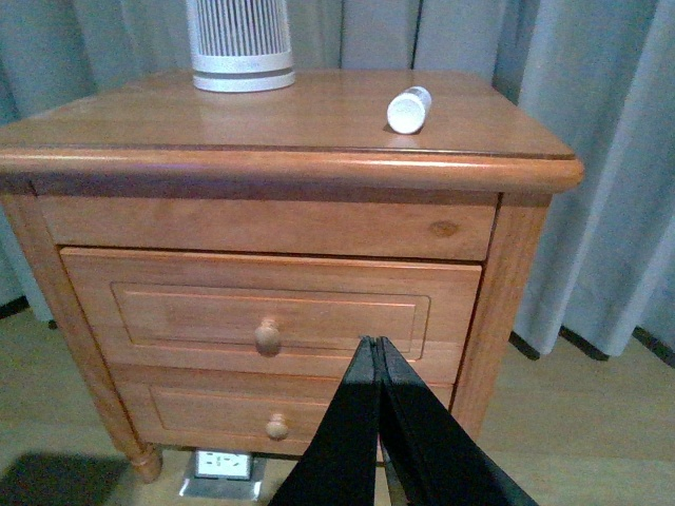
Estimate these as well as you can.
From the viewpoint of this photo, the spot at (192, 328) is 16.5in away.
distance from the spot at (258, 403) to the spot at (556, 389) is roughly 22.0in
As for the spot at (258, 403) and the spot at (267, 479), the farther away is the spot at (267, 479).
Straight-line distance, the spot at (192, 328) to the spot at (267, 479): 11.9in.
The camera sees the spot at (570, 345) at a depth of 33.0in.
